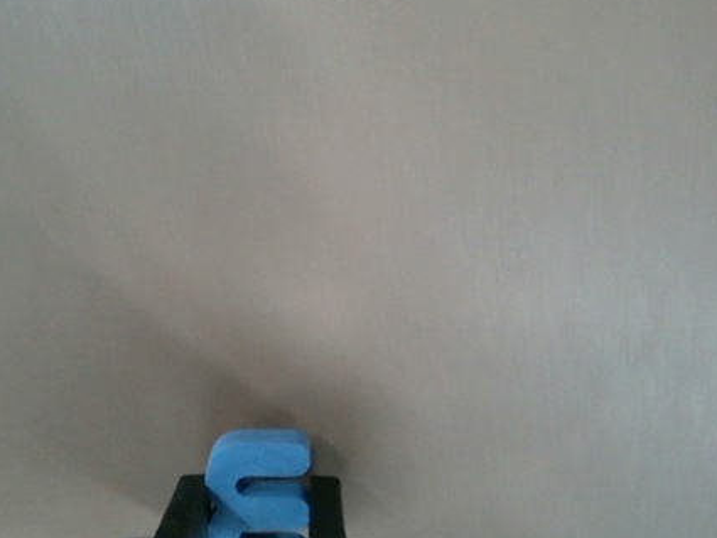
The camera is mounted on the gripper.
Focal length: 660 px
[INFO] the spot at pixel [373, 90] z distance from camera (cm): 14.9
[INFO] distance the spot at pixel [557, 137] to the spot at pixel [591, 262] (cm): 3.0
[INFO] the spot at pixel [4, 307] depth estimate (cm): 15.0
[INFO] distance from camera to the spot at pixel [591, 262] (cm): 15.7
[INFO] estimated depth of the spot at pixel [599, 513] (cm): 16.6
